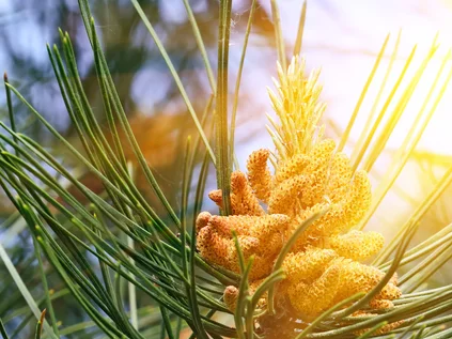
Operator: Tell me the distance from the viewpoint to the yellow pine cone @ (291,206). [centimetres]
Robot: 28.0 centimetres
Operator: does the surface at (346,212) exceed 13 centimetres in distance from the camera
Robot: Yes
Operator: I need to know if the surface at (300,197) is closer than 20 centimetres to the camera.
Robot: No
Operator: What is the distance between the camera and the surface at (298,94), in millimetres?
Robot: 286 millimetres
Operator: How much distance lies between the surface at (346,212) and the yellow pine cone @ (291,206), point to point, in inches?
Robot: 0.6 inches
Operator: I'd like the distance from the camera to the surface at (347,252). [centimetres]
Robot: 27.9 centimetres
